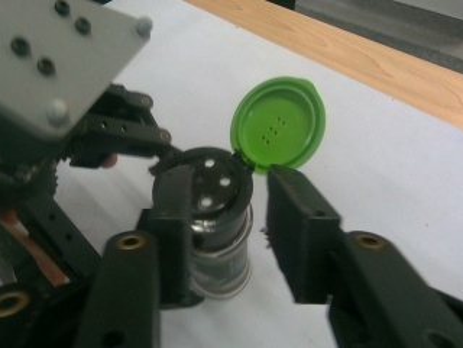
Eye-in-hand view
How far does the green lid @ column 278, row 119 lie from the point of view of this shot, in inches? The depth is 5.1 in.
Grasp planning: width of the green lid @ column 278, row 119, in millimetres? 38 mm
